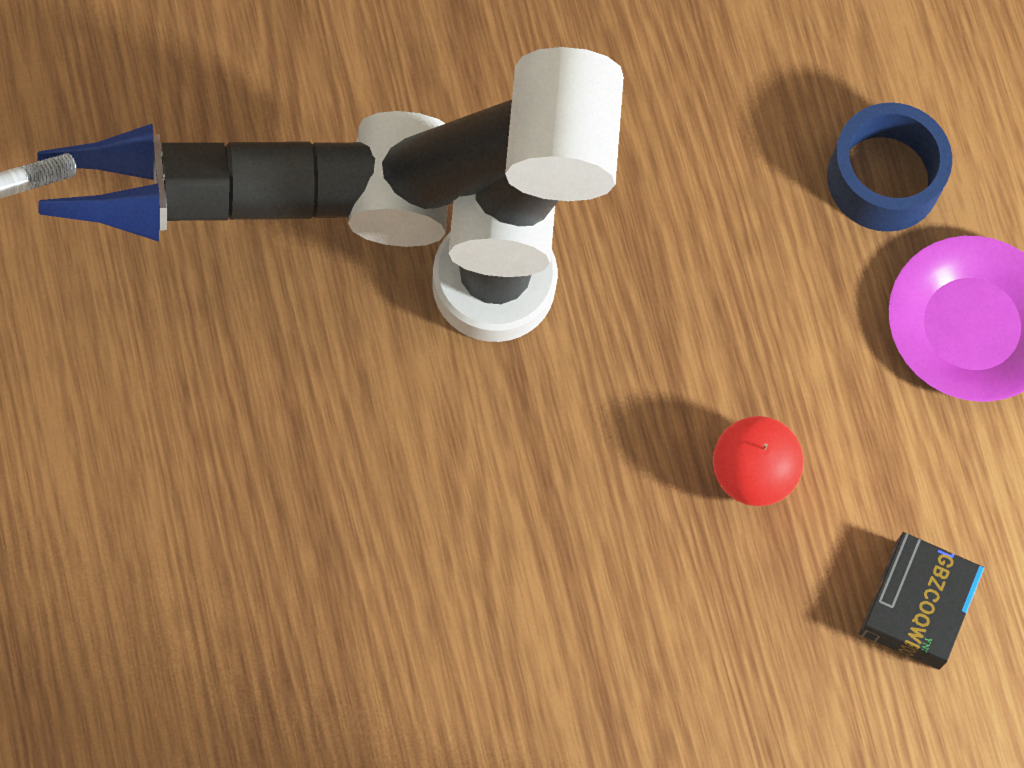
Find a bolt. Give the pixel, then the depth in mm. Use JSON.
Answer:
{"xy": [37, 174], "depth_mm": 2019}

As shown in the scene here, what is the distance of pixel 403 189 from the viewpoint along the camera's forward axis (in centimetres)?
201.2

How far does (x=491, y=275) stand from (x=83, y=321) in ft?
1.153

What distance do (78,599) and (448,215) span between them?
0.440 meters

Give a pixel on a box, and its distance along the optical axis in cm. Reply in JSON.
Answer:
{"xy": [921, 600], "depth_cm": 205.0}

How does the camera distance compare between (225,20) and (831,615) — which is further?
(225,20)

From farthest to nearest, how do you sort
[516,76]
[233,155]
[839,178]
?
1. [839,178]
2. [233,155]
3. [516,76]

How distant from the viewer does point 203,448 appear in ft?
6.860

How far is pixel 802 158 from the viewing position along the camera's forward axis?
220.1 cm

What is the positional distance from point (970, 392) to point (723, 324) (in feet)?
0.684

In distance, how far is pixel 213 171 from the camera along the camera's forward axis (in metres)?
2.020

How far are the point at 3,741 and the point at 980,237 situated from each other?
0.891 m

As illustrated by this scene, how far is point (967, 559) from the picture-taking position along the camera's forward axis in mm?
2095

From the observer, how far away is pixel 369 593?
6.758ft

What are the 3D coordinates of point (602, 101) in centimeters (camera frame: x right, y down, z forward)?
(6.3, -19.7, 181.4)

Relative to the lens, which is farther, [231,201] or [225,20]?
[225,20]

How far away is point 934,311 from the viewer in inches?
84.98

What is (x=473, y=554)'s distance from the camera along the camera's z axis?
2.075 metres

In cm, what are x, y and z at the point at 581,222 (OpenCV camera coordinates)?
(5.8, -13.5, 217.2)
